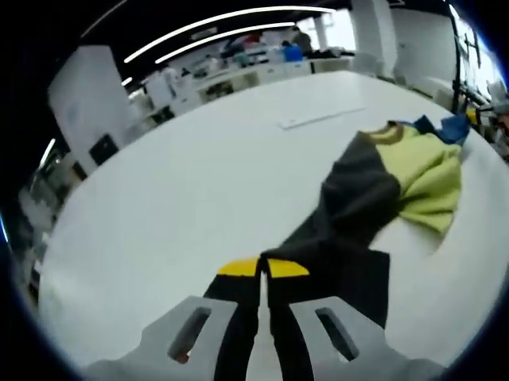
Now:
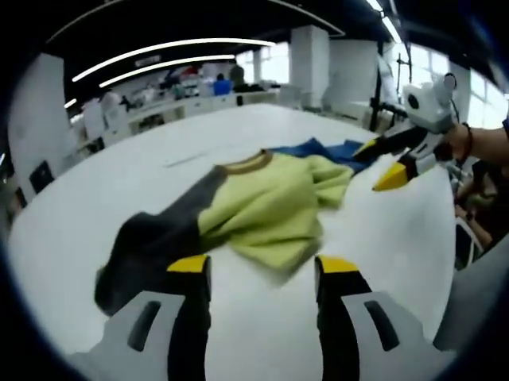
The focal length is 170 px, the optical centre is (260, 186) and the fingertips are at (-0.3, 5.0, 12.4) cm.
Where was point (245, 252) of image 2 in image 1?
[413, 218]
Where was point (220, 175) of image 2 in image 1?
[369, 143]
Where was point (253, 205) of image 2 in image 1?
[424, 175]
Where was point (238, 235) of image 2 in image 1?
[409, 202]
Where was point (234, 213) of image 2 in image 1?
[412, 181]
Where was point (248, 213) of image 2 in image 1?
[422, 183]
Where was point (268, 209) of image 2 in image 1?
[437, 181]
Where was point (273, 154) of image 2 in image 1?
[403, 127]
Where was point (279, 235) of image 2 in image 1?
[441, 204]
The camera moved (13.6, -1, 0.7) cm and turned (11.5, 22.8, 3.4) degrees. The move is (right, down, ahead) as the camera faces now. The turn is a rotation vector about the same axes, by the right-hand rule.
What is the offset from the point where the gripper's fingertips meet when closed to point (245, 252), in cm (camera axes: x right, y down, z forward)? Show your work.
In image 1: (413, 218)
Lens distortion: too large to triangulate
Depth by eye: about 17.4 cm
Right of the camera: about -1.7 cm
Down from the camera: about 7.3 cm
From the fingertips = (right, down, depth) - fingertips = (-1.7, 7.3, 17.4) - (-0.3, 5.0, 12.4) = (-1.4, 2.3, 5.0) cm
Would closing now pinch that exact spot? no
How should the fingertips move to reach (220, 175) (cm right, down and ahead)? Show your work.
In image 1: (369, 143)
Lens distortion: too large to triangulate
Depth by eye: about 31.2 cm
Right of the camera: about -7.5 cm
Down from the camera: about -2.1 cm
From the fingertips = (right, down, depth) - fingertips = (-7.5, -2.1, 31.2) - (-0.3, 5.0, 12.4) = (-7.2, -7.1, 18.8) cm
Would closing now pinch that exact spot? no
